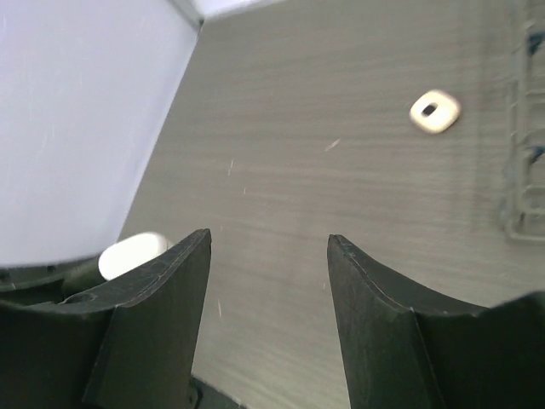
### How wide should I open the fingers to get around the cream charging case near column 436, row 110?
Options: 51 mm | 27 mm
51 mm

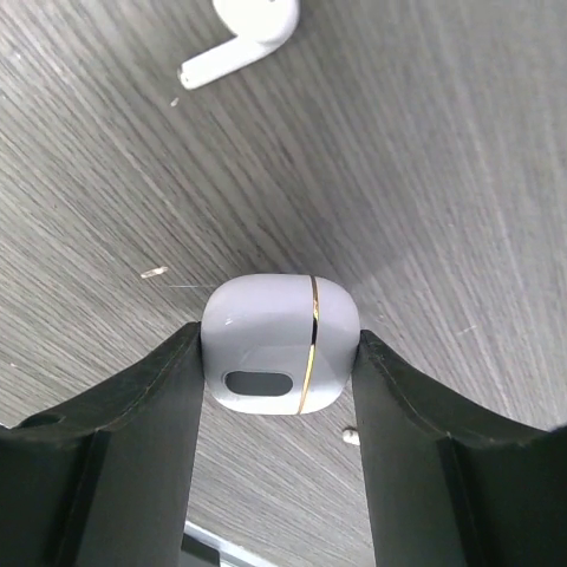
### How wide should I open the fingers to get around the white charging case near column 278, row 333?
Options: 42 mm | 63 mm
42 mm

